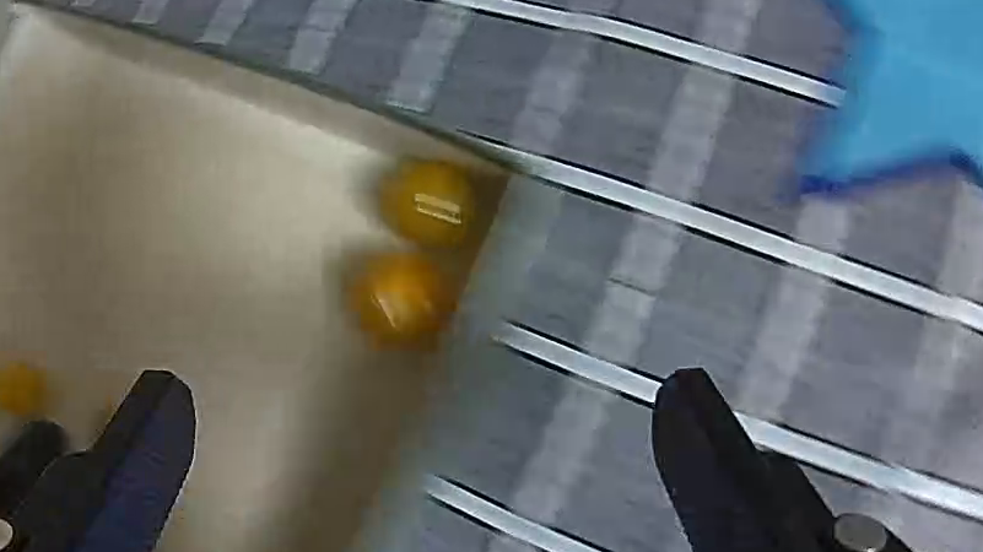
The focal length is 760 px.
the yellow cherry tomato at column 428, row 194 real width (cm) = 2.4
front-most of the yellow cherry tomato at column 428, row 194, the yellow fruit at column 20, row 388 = yellow cherry tomato
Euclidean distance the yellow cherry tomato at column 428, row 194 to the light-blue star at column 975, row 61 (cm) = 15.4
